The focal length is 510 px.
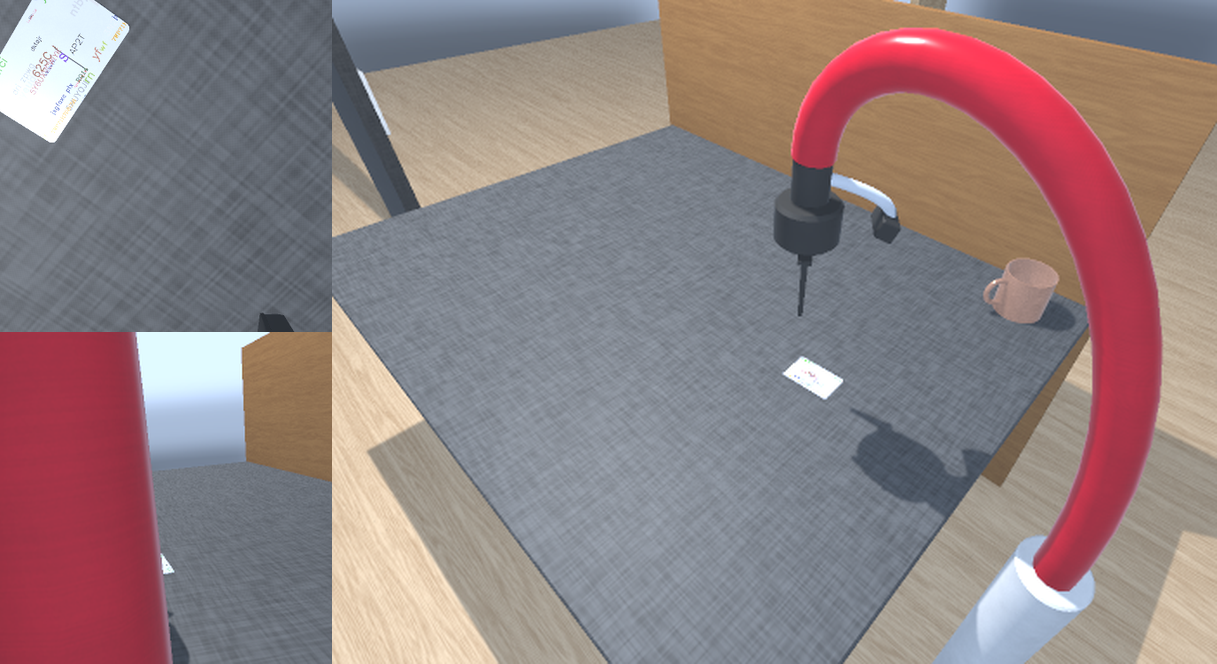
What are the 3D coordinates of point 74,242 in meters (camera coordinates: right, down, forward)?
(-0.062, 0.052, 0.346)

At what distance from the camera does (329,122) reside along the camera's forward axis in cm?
32.8

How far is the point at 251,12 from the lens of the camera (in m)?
0.300

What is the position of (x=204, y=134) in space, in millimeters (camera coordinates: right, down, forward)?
(24, -20, 325)

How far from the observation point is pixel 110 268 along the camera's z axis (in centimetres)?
35.6

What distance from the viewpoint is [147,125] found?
320mm

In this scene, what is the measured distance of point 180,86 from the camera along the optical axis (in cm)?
31.3

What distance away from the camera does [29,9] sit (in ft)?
0.949

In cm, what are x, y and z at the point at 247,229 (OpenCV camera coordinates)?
(5.5, 4.3, 35.2)

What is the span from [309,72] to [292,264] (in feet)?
0.441

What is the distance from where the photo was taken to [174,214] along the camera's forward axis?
344mm

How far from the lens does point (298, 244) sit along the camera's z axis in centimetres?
35.9

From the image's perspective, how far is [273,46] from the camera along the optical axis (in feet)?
1.012
